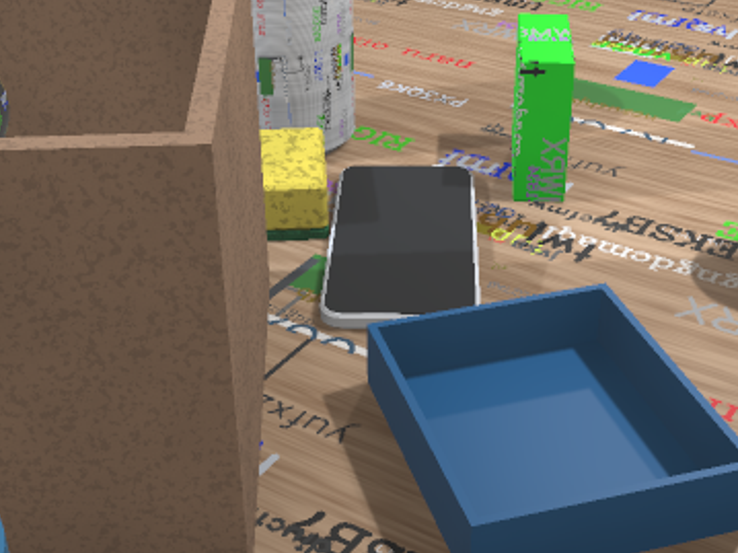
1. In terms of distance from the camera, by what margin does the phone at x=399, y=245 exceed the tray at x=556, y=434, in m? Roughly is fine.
~0.12 metres
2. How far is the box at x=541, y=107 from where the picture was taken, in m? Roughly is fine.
~0.63 metres
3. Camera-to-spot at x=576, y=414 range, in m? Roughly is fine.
~0.50 metres
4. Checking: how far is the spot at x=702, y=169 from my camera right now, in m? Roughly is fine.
~0.69 metres
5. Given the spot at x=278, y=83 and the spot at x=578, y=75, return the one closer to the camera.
the spot at x=278, y=83
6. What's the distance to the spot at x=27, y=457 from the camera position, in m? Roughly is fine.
~0.39 metres
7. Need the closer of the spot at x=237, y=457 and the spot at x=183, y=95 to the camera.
the spot at x=237, y=457
